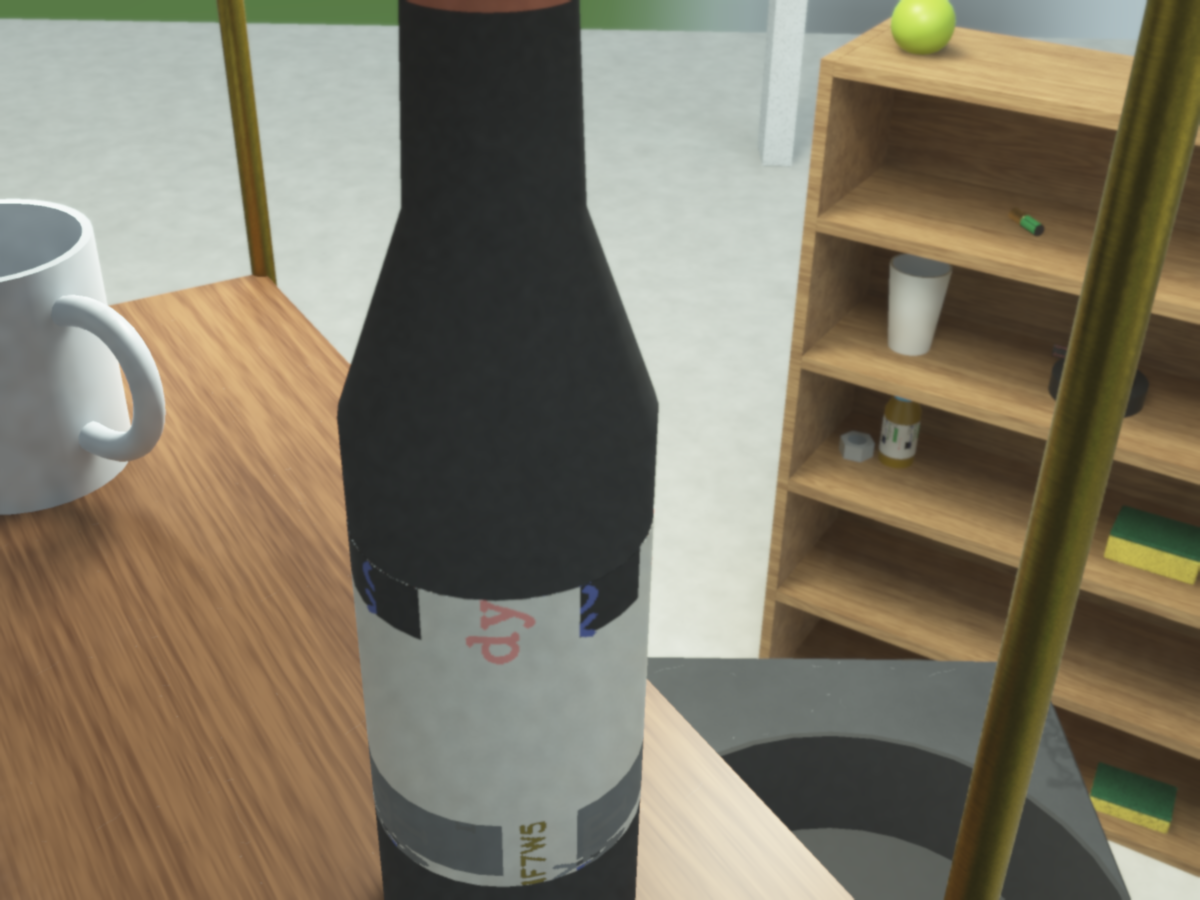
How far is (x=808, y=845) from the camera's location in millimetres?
691

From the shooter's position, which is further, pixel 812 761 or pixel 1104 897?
pixel 812 761

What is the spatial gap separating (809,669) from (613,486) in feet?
1.947

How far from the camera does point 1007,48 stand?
4.878 feet

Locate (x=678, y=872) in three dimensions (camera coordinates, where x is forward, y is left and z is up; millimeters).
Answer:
(338, -19, -104)

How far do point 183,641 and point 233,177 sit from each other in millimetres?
3312

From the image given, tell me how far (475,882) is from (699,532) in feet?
6.453

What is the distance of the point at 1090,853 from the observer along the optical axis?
637mm

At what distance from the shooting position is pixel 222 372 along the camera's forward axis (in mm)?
546

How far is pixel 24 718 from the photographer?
0.379 m

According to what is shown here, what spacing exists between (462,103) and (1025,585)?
0.420ft

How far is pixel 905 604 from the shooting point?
178.7cm

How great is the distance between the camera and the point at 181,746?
1.218 feet

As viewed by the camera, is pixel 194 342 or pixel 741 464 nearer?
pixel 194 342

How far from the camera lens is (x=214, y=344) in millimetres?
566

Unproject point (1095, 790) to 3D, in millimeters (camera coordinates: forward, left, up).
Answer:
(1717, -620, -426)

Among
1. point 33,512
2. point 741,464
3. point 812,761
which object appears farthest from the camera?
point 741,464

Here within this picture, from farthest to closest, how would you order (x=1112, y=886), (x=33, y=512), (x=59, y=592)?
(x=1112, y=886) > (x=33, y=512) > (x=59, y=592)

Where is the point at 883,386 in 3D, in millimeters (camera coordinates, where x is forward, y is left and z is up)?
(1580, -326, 73)

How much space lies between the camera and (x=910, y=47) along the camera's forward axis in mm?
1441

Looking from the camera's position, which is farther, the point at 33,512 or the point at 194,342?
the point at 194,342

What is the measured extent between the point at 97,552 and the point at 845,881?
404mm

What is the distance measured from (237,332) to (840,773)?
0.370 m
